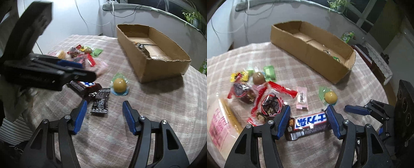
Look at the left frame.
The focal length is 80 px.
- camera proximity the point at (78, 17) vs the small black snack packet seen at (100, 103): the small black snack packet seen at (100, 103)
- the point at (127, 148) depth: 8.3 centimetres
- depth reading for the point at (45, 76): 6.0 centimetres
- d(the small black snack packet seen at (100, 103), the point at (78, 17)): 58.9 centimetres
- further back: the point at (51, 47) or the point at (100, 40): the point at (51, 47)
